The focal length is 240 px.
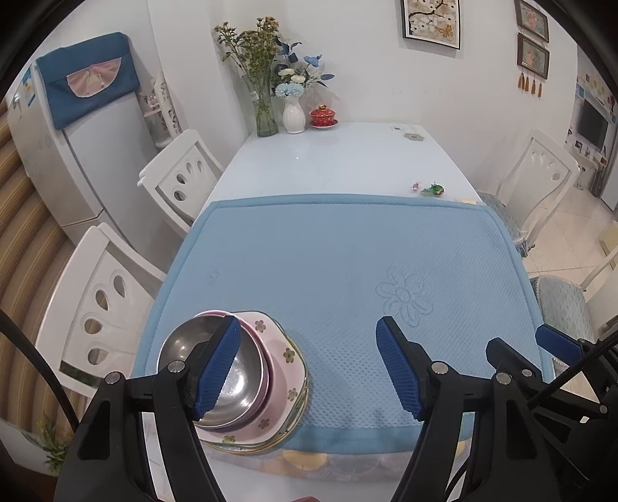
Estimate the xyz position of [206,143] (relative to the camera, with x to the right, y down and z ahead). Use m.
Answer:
(-0.412, -0.474, 0.843)

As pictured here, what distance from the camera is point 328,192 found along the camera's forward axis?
56.7 centimetres

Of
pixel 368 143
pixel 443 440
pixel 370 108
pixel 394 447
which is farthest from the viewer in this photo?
pixel 370 108

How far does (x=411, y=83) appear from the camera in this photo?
72.6cm

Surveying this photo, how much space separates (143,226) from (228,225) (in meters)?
0.796

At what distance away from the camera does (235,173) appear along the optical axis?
701 mm

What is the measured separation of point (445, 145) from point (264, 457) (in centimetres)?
129.1

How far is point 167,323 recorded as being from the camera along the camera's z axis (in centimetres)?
36.6

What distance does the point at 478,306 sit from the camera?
0.319 meters

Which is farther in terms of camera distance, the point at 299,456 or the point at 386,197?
the point at 386,197

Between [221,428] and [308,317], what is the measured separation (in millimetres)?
213

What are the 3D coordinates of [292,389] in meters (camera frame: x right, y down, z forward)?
(-0.015, 0.156, 0.249)

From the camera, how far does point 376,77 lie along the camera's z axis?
731 millimetres

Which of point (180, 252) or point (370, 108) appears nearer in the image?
point (180, 252)

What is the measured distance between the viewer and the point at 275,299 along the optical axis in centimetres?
38.4

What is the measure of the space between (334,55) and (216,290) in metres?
0.937

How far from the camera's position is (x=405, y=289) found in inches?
14.40

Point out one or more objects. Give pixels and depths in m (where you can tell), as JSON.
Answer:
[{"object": "fridge", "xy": [58, 155]}, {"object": "steel bowl", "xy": [232, 371]}, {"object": "red lidded cup", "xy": [323, 116], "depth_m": 0.821}, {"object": "pink bowl", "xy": [258, 340], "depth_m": 0.218}, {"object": "white table", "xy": [340, 162], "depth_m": 0.667}, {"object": "blue mat", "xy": [348, 263], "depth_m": 0.414}]
